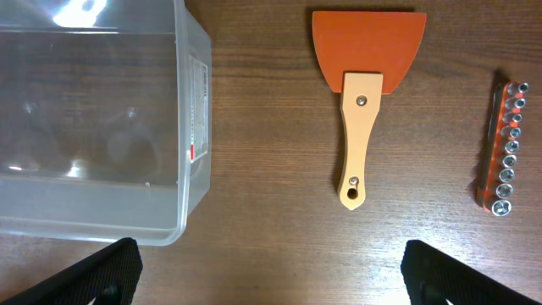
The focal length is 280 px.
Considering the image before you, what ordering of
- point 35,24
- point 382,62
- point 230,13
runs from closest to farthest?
point 382,62, point 230,13, point 35,24

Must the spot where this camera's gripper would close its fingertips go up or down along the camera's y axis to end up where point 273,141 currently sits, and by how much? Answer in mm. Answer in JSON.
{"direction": "up", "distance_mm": 45}

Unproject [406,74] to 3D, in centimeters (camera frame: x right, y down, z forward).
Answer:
(13.1, -7.4, 26.0)

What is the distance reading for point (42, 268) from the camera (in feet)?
1.096

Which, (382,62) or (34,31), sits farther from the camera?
(34,31)

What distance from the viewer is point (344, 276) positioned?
297mm

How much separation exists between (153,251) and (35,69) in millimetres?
238

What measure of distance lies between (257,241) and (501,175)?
0.806ft

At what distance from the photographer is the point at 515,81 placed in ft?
0.793

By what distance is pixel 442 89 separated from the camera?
259 millimetres

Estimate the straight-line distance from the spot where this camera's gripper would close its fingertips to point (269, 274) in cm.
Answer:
23.4

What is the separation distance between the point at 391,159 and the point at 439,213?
0.248 feet

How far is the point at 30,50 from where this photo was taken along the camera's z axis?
0.293 m

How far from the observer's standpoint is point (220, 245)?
30.6cm

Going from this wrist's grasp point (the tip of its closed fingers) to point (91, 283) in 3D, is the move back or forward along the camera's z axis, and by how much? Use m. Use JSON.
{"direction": "back", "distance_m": 0.024}

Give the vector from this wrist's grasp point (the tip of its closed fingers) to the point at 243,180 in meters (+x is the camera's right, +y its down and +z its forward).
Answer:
(-0.026, -0.005, 0.197)

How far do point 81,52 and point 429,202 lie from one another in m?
0.393

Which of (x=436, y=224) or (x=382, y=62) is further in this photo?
(x=436, y=224)

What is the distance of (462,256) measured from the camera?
0.282 meters

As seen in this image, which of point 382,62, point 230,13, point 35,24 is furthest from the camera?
point 35,24

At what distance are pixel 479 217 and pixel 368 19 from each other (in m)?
0.223

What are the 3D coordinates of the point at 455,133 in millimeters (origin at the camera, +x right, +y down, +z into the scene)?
(181, -18, 264)

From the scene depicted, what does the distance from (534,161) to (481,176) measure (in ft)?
0.160

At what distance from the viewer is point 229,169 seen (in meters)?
0.291

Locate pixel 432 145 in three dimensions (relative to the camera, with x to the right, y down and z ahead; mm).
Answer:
(160, -6, 268)

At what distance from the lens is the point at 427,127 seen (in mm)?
265
